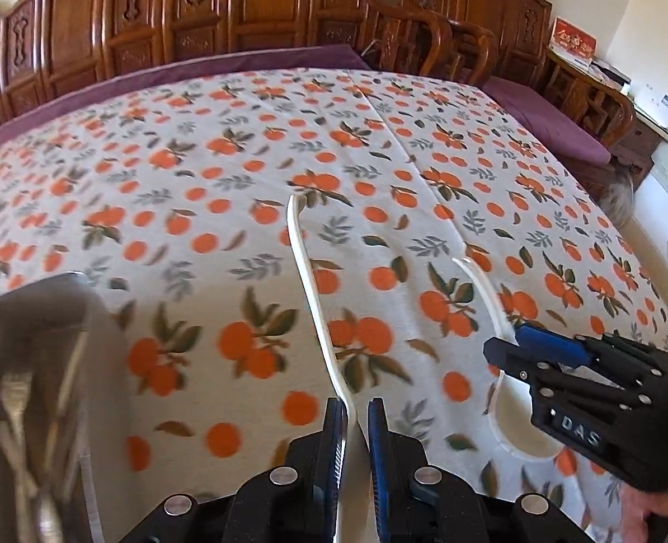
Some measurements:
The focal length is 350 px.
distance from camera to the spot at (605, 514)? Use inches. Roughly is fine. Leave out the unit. 6
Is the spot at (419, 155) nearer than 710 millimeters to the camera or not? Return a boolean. True
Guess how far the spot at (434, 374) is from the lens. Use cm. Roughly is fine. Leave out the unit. 21
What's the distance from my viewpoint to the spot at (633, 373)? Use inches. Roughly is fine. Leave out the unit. 5
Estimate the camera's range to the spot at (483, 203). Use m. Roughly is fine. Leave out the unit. 0.34
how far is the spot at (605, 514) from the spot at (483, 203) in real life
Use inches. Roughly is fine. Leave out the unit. 12
